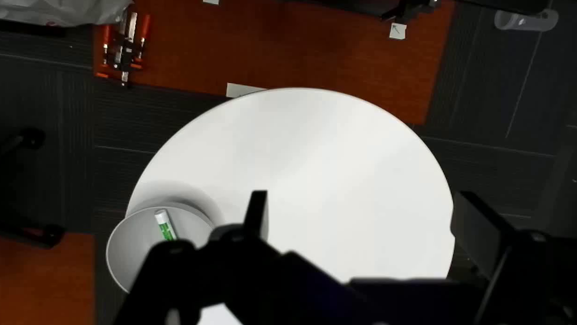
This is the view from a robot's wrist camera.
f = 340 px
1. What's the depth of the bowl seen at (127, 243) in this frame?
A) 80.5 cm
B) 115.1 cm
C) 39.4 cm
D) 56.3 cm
D) 56.3 cm
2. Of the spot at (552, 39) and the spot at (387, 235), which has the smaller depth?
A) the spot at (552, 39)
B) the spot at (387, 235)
B) the spot at (387, 235)
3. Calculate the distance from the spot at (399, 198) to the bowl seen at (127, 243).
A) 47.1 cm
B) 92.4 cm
A) 47.1 cm
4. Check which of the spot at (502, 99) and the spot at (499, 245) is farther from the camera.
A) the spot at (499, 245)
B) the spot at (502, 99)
B) the spot at (502, 99)
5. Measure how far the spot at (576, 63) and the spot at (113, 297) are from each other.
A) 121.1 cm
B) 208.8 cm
B) 208.8 cm
